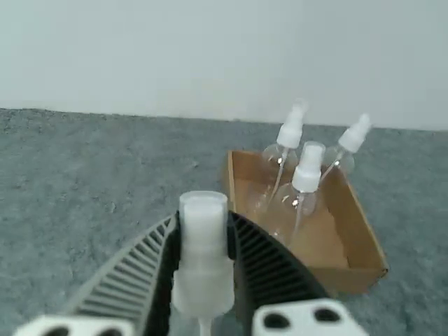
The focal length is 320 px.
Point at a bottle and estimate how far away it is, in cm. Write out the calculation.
Position in the image: (292, 203)
Edge pixels: (285, 184), (315, 201)
Size in the image = sqrt((315 - 285)^2 + (201 - 184)^2) = 34 px
Physical size: about 3.4 cm
Distance from the camera = focal length * physical size / size in the image = 320 * 3.4 / 34 = 32.0 cm
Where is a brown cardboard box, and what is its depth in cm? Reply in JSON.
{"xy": [339, 248], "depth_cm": 38.3}
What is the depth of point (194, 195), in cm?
13.1
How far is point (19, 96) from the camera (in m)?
0.446
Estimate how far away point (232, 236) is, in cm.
12.4
